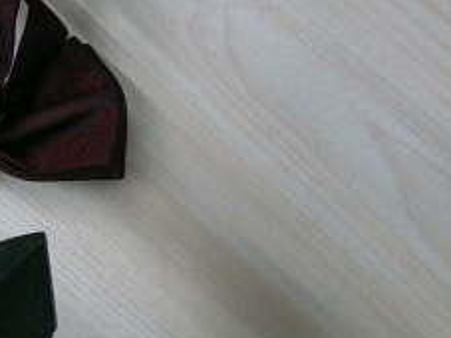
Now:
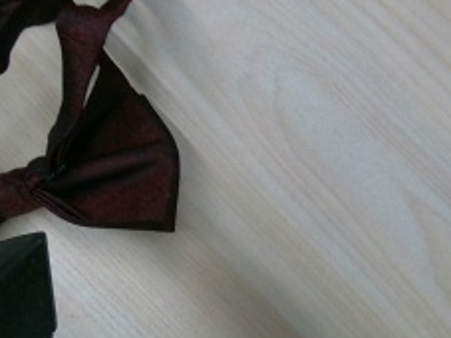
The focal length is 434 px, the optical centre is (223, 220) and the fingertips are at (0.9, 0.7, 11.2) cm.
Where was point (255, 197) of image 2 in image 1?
[211, 141]
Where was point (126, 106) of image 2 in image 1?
[69, 56]
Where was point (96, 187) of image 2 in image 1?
[43, 140]
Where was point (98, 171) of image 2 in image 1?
[43, 123]
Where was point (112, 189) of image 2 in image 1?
[59, 141]
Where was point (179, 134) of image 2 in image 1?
[127, 80]
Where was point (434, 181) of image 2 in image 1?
[399, 110]
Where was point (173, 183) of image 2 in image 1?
[120, 128]
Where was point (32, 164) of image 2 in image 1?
out of view
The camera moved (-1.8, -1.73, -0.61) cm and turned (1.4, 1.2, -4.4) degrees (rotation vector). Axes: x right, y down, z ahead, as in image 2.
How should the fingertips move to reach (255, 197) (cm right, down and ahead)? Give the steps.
Same point in image 1: (211, 141)
Lens distortion: small
Corrected for the turn = (211, 141) rotated by (-1.4, -1.2, 4.4) degrees = (208, 151)
Shift in x = 208 - 255 = -47 px
Pixels from centre = 208 - 223 = -15 px
Depth = (focal length × move right - pixels from centre × move ahead) / shift = (434 × (-1.8) - (-15) × (-0.61)) / (-47) = (-781.2 - 9.15) / (-47) = -790.35 / (-47) = 16.8 cm
Right of the camera = (x - centre x) × depth / focal length = (255 - 223) × 16.8 / 434 = 1.2 cm
Down from the camera = (y - centre y) × depth / focal length = (197 - 220) × 16.8 / 434 = -0.9 cm
Offset = (right, down, depth) - fingertips = (1.2, -0.9, 16.8) - (0.9, 0.7, 11.2) = (0.3, -1.6, 5.6) cm
Would closing now pinch that exact spot? no
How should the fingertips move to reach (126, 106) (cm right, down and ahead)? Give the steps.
Same point in image 1: (69, 56)
Lens distortion: small
Corrected for the turn = (69, 56) rotated by (-1.4, -1.2, 4.4) degrees = (73, 55)
Shift in x = 73 - 126 = -53 px
Pixels from centre = 73 - 223 = -150 px
Depth = (focal length × move right - pixels from centre × move ahead) / shift = (434 × (-1.8) - (-150) × (-0.61)) / (-53) = (-781.2 - 91.5) / (-53) = -872.7 / (-53) = 16.5 cm
Right of the camera = (x - centre x) × depth / focal length = (126 - 223) × 16.5 / 434 = -3.7 cm
Down from the camera = (y - centre y) × depth / focal length = (106 - 220) × 16.5 / 434 = -4.3 cm
Offset = (right, down, depth) - fingertips = (-3.7, -4.3, 16.5) - (0.9, 0.7, 11.2) = (-4.6, -5.0, 5.3) cm
Would closing now pinch that exact spot? no
